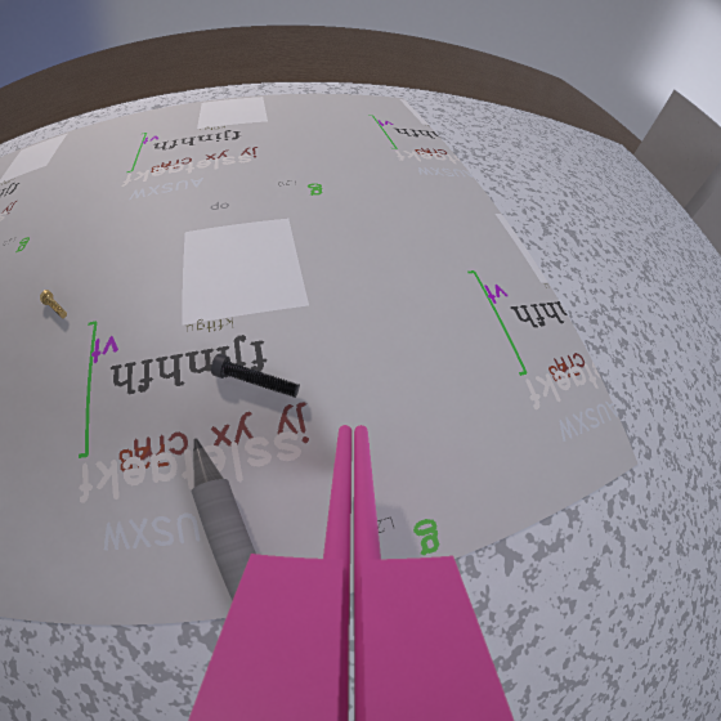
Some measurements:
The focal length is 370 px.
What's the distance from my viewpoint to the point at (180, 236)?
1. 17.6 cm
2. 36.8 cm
1. 17.6 cm
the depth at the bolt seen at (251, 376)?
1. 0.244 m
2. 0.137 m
2. 0.137 m
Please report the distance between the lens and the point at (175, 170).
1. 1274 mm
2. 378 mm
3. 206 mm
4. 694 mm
3. 206 mm
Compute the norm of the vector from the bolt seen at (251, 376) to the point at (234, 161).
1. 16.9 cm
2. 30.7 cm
1. 16.9 cm
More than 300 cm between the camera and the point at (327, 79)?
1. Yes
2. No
2. No
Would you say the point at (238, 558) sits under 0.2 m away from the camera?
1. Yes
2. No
1. Yes
